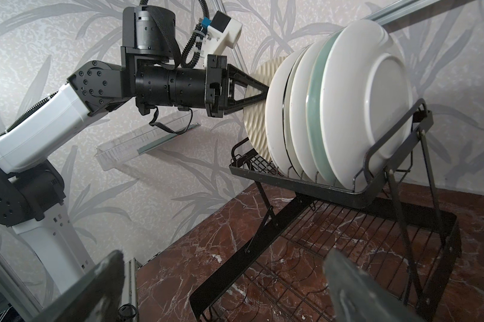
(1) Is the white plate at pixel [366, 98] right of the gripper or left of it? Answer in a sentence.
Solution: Measured against the claw, the white plate at pixel [366, 98] lies right.
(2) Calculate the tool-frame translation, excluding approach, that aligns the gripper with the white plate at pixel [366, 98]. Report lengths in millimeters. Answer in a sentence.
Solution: To center the white plate at pixel [366, 98] on the tool axis, the gripper moves 147 mm to the right and 34 mm up.
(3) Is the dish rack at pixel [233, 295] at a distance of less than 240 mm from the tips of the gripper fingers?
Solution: No
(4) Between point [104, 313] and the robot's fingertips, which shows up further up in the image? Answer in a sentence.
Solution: The robot's fingertips are further up in the image.
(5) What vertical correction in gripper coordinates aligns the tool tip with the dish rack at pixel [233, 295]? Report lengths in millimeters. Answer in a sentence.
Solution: The TCP, moving up or down in the gripper frame to center on the dish rack at pixel [233, 295], needs to go 398 mm down.
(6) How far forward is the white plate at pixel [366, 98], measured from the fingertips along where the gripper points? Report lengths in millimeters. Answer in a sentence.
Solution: To be level with the white plate at pixel [366, 98], the gripper must still advance 145 mm.
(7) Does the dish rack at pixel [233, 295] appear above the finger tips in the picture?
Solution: No.
